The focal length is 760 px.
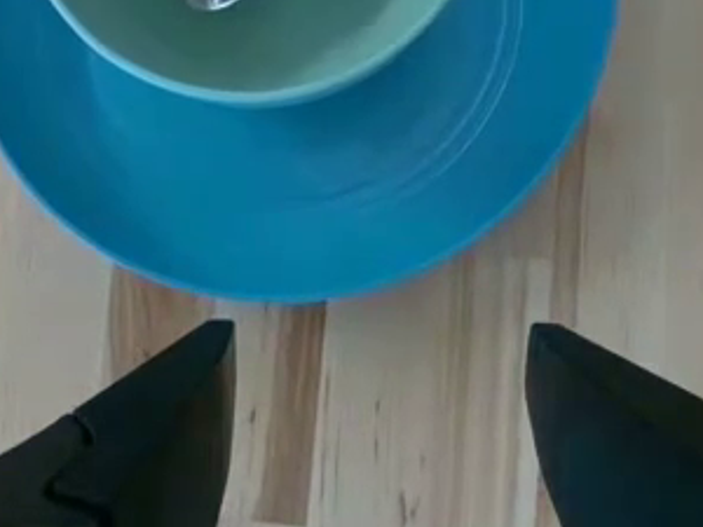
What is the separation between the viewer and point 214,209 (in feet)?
0.972

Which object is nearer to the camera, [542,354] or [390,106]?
[542,354]

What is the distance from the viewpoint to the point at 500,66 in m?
0.295

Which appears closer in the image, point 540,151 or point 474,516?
point 540,151

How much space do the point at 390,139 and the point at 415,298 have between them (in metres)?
0.064

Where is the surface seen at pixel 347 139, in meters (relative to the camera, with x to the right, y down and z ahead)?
(-0.002, -0.049, 0.299)

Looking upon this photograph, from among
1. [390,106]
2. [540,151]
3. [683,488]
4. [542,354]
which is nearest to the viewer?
[683,488]

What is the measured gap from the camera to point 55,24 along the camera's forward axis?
0.973ft

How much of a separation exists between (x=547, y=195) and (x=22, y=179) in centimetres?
20.2

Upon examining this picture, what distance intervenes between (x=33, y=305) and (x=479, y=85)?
0.200 m

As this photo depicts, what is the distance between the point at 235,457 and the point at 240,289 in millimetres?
73

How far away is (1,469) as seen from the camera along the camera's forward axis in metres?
0.062

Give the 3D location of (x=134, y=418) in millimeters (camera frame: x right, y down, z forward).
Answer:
(-21, 15, 72)

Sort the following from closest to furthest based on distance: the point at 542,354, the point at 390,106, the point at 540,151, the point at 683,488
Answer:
1. the point at 683,488
2. the point at 542,354
3. the point at 540,151
4. the point at 390,106

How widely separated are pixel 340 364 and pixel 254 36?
131 millimetres

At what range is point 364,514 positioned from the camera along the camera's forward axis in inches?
11.89

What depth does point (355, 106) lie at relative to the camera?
0.300 meters

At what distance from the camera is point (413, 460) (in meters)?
0.303

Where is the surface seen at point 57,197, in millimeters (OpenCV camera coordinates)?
(-110, -25, 278)

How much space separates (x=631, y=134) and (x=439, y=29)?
0.088 m

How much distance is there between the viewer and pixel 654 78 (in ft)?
1.007

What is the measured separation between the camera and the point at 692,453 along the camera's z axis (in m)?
0.070

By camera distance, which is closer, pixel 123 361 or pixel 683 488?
pixel 683 488
